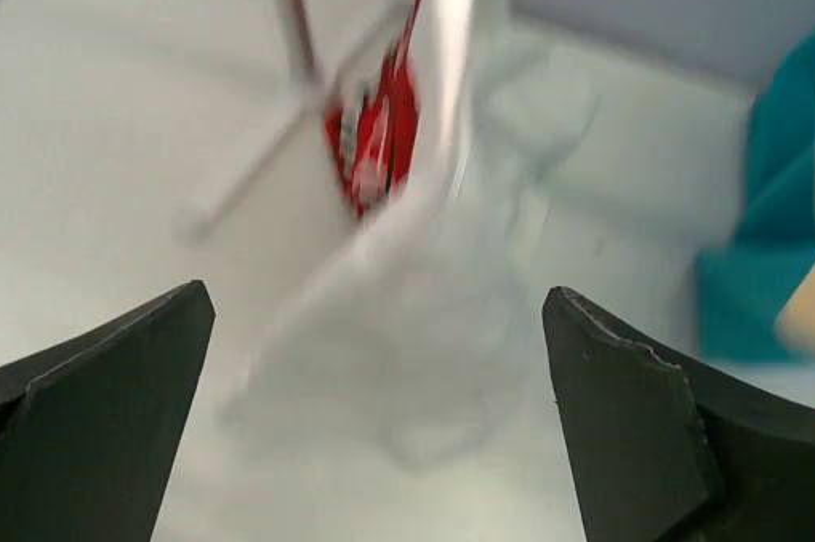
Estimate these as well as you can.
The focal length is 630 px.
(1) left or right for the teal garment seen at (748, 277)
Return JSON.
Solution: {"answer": "right"}
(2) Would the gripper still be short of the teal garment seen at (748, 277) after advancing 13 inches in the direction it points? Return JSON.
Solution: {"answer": false}
